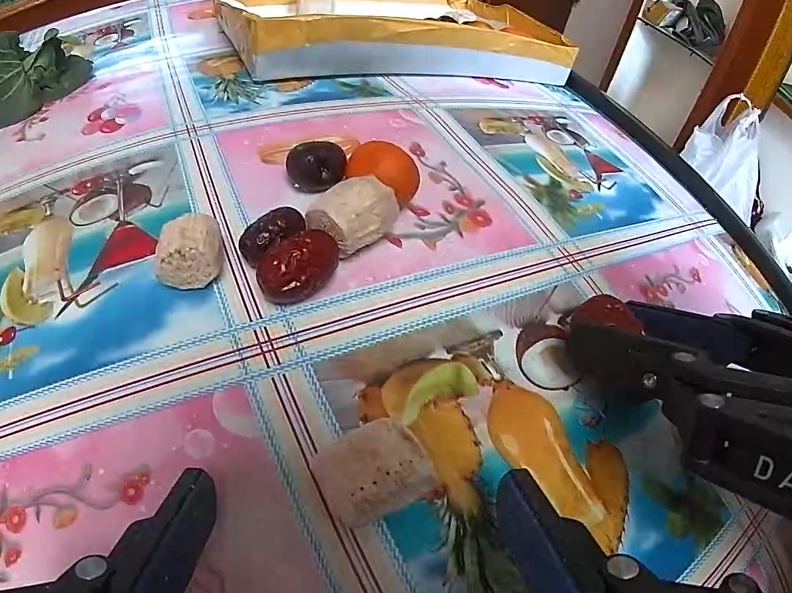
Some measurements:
[request] Pulled directly away from the camera, would the dark round fruit at column 315, row 162 lead the way ahead of the pale cut chunk?
[reply] yes
[request] Suppose the dark round fruit at column 315, row 162 and the pale cut chunk were aligned directly in front of the lens, one behind the other. Which would be hidden, the pale cut chunk or the dark round fruit at column 315, row 162?
[reply] the dark round fruit
[request] With y measured upward from the image's bottom edge, which of the pale cut chunk or the dark round fruit at column 315, row 162 comes first when sorting by y descending?
[reply] the dark round fruit
